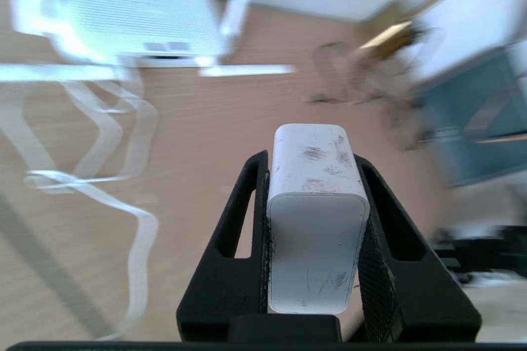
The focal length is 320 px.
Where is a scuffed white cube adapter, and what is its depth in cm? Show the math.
Pixel: (316, 213)
Opposite edges: (269, 217), (366, 220)
Span in the image = sqrt((366 - 269)^2 + (220 - 217)^2) = 97 px
Real span ≈ 2.9 cm
Distance from the camera = focal length * real span / span in the image = 320 * 2.9 / 97 = 9.6 cm
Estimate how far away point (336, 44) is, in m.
0.73
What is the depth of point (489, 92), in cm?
84.3
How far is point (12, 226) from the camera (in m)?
0.27
